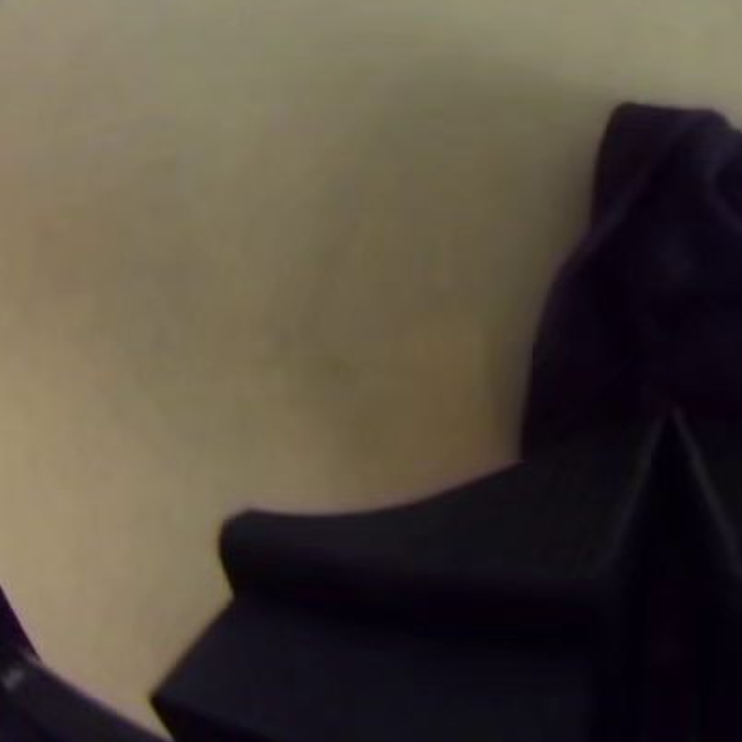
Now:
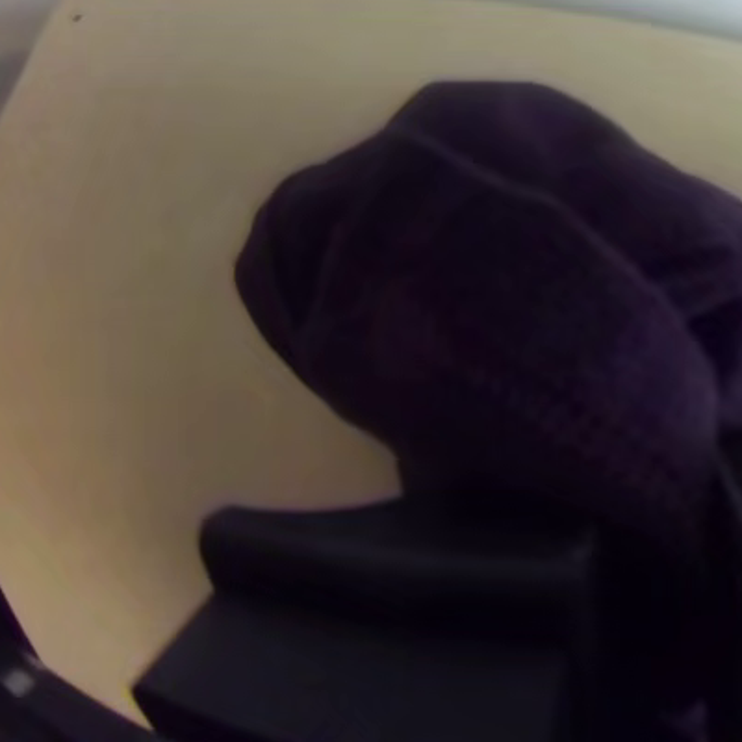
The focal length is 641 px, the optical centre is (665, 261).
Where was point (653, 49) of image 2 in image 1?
out of view
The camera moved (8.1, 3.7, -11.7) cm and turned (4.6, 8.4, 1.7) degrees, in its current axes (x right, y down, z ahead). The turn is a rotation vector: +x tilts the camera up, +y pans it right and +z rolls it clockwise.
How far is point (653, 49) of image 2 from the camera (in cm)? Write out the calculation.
In image 1: out of view, so can't triangulate
Estimated depth ≈ 41.0 cm
